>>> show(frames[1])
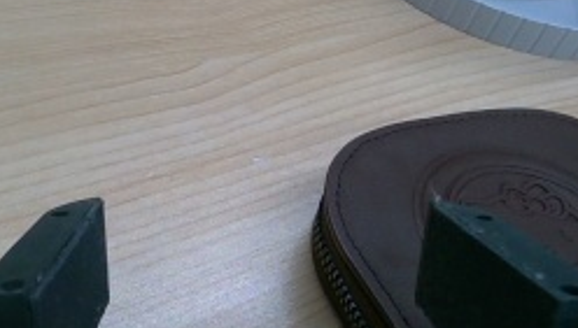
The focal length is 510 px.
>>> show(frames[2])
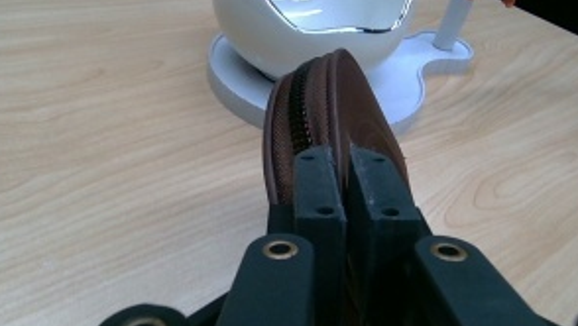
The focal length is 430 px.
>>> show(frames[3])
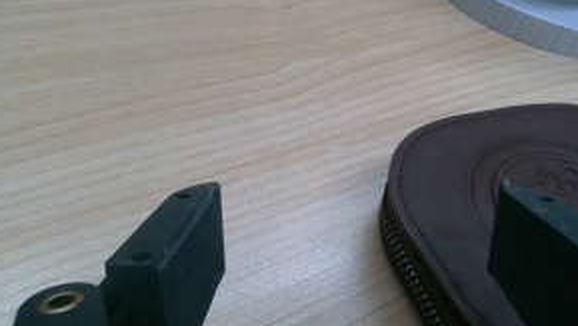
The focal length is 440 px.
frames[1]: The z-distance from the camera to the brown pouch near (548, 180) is 15.9 cm.
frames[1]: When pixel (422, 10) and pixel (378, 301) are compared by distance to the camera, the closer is pixel (378, 301).
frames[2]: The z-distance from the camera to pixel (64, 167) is 23.0 cm.
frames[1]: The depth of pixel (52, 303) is 6.6 cm.
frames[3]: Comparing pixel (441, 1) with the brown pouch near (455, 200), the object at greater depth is pixel (441, 1).
